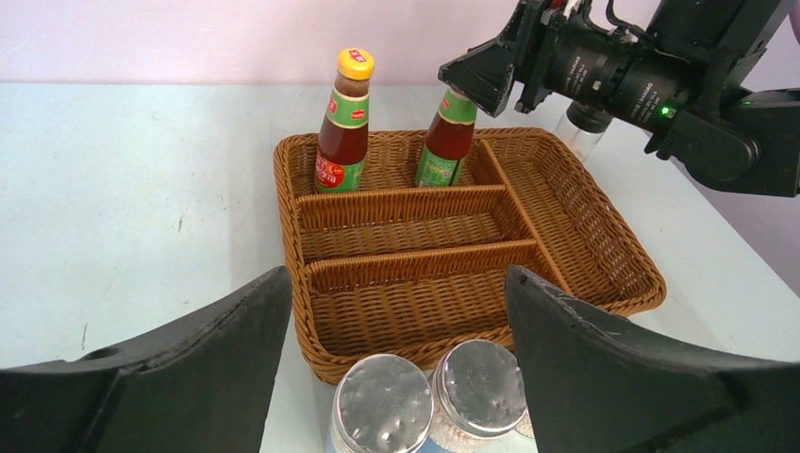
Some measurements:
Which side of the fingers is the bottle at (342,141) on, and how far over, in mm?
Left by 57 millimeters.
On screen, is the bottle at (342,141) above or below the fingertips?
Above.
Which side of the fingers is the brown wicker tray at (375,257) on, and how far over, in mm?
Left by 23 millimeters.
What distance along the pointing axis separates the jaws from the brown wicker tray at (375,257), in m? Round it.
0.15 meters.
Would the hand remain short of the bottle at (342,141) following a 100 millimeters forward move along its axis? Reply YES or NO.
YES.
